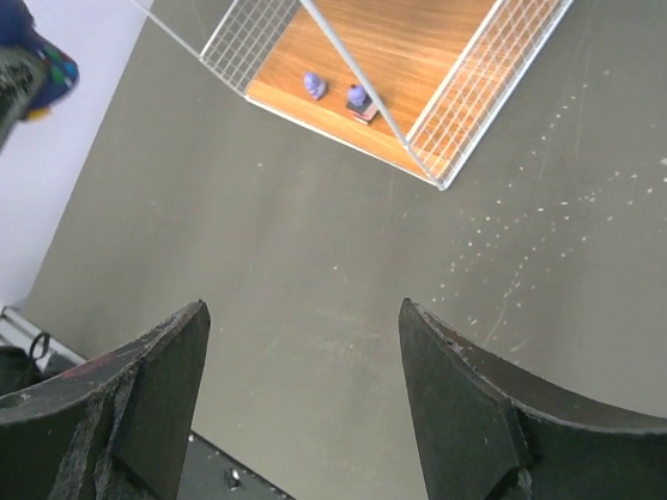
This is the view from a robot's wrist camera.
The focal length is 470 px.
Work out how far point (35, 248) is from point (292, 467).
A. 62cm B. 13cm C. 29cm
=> A.
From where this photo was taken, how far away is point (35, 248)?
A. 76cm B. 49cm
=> A.
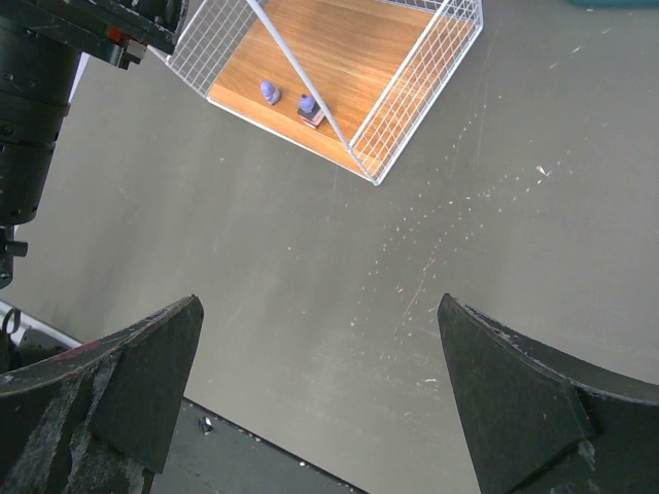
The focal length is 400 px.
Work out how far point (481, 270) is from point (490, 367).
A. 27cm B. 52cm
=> A.
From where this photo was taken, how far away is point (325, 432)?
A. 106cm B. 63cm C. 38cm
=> C.
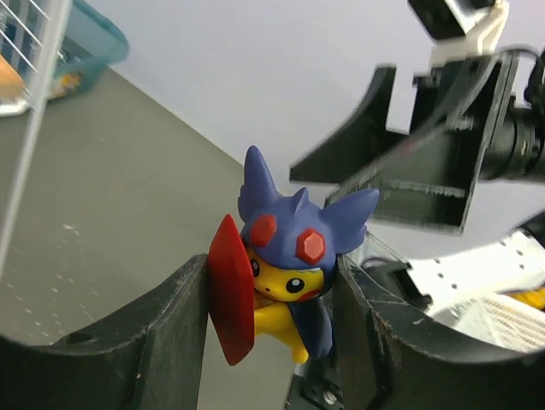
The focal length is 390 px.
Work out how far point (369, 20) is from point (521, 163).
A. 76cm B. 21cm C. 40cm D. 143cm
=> C.
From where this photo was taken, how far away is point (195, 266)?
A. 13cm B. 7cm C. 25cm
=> A.
